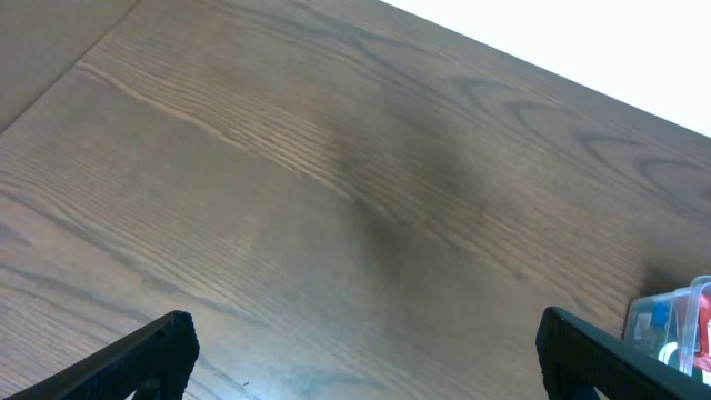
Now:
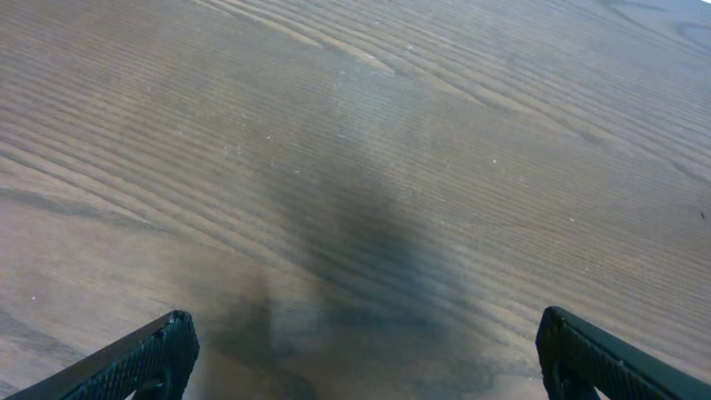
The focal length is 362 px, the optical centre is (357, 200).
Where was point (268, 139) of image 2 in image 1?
[316, 272]
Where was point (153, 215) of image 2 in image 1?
[259, 315]
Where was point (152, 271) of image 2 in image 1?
[259, 345]
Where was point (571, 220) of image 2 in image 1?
[482, 335]
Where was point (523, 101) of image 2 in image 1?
[479, 245]
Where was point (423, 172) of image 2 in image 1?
[399, 298]
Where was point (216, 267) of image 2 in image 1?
[286, 346]
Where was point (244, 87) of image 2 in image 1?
[306, 234]
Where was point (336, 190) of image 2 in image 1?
[348, 307]
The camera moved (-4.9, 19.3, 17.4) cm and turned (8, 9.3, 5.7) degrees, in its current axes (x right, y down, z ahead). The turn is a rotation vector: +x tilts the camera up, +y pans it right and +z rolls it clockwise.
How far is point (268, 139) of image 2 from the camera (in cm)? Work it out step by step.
In image 1: (316, 272)
Lens distortion: small
Without the rotation = (316, 272) rotated by (-8, -9.3, -5.7) degrees = (263, 337)
Disparity in y = 337 − 139 = 198 px
Pixels from centre = 337 − 200 = 137 px
Depth = (focal length × move down − pixels from centre × move ahead) / disparity = (362 × 19.3 − 137 × 17.4) / 198 = (6986.6 − 2383.8) / 198 = 4602.8 / 198 = 23.2 cm
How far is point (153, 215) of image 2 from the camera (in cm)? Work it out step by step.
In image 1: (259, 315)
Lens distortion: small
Without the rotation = (259, 315) rotated by (-8, -9.3, -5.7) degrees = (201, 396)
Disparity in y = 396 − 215 = 181 px
Pixels from centre = 396 − 200 = 196 px
Depth = (focal length × move down − pixels from centre × move ahead) / disparity = (362 × 19.3 − 196 × 17.4) / 181 = (6986.6 − 3410.4) / 181 = 3576.2 / 181 = 19.8 cm
